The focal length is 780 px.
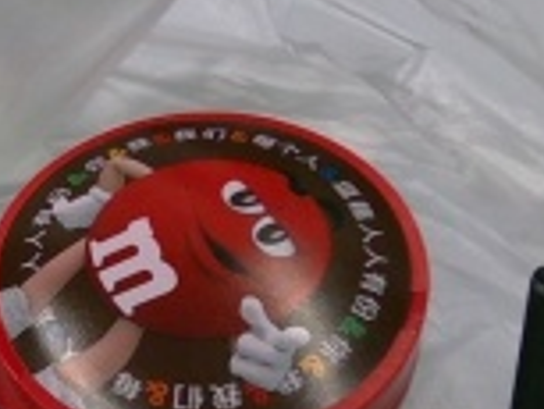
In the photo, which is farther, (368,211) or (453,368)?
(453,368)

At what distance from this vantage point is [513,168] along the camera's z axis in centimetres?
19.6

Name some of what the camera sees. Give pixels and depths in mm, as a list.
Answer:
- tub (208, 364): 96 mm

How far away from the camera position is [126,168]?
119 millimetres

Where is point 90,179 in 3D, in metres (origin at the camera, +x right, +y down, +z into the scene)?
(-0.028, -0.004, 0.118)

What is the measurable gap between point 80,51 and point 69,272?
0.198ft

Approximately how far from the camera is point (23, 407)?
3.85 inches

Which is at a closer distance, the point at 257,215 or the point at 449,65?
the point at 257,215

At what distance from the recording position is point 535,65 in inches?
6.93

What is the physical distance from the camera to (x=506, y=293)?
7.82 inches

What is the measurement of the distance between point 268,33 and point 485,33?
5.3cm

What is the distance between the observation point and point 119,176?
0.387 ft

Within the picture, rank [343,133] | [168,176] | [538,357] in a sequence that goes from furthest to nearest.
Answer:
[343,133] > [168,176] > [538,357]

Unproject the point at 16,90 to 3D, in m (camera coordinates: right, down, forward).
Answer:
(-0.051, -0.023, 0.149)

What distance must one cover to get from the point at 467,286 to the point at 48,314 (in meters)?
0.125

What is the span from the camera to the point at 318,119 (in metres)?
0.206

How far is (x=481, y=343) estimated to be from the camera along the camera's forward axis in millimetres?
189

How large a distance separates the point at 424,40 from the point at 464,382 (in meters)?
0.080
